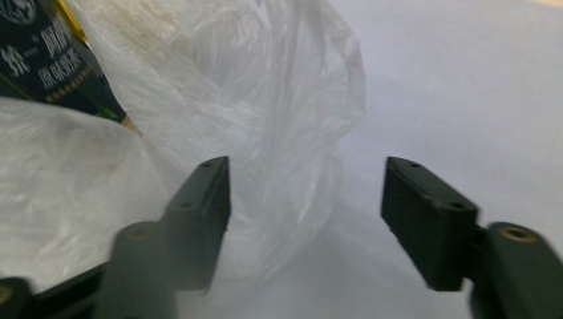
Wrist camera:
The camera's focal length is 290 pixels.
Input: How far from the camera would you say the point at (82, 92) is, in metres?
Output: about 0.136 m
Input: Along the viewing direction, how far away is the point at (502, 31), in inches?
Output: about 9.0 in
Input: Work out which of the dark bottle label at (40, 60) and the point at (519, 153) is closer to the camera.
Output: the dark bottle label at (40, 60)
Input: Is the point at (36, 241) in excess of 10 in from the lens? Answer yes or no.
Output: no
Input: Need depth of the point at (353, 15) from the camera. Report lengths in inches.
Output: about 10.2 in
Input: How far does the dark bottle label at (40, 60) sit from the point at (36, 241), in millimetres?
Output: about 75 mm
